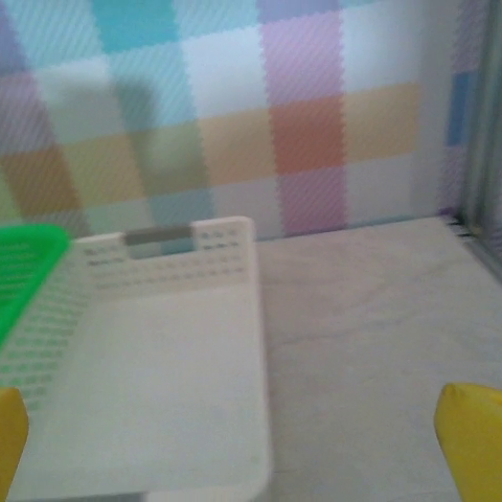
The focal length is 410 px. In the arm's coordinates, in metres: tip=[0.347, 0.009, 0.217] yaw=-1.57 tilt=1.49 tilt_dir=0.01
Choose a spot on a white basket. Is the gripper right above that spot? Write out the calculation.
White basket: at (156, 256)
Going straight down, the gripper lands: below the picture
Gap right in the picture ≈ -0.104 m
Gap up in the picture ≈ 0.330 m
Picture right, in the arm's axes = (cos(yaw), sin(yaw)) = (cos(-1.57), sin(-1.57)) = (0.001, -1.000)
Picture up, in the arm's axes = (-sin(yaw), cos(yaw)) = (1.000, 0.001)
Move = gap right * picture right + gap up * picture up = -0.104 * (0.001, -1.000) + 0.330 * (1.000, 0.001) = (0.330, 0.104) m
Target = tip + move = (0.347, 0.009) + (0.330, 0.104) = (0.677, 0.113) m
Distance to move = sqrt(0.330^2 + 0.104^2) = 0.346 m
Lined up (within 0.02 m)? 0.346 >= 0.02, so no
